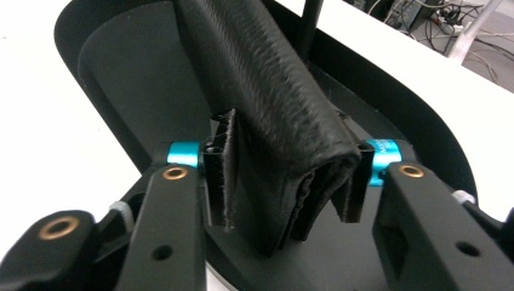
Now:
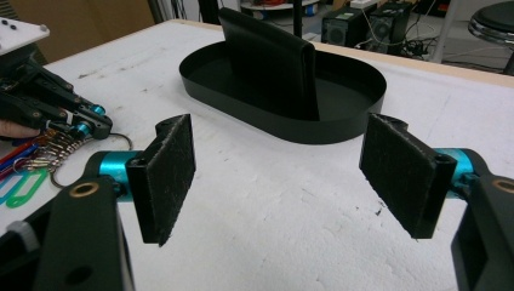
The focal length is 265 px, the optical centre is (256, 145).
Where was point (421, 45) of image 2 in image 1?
[457, 12]
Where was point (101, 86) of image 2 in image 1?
out of view
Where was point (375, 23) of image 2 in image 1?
out of view
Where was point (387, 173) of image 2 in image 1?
on the gripper
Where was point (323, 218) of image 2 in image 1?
out of view
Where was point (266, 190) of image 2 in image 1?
out of view
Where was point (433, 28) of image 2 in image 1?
out of view
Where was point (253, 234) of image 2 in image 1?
out of view
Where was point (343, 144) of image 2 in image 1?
out of view
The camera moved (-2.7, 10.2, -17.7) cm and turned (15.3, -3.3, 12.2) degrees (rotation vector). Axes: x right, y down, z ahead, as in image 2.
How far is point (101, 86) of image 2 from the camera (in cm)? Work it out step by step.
Same point in image 1: out of view, so can't triangulate
Depth: about 43.7 cm
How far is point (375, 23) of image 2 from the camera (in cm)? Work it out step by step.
Same point in image 1: out of view, so can't triangulate
Depth: about 153.4 cm
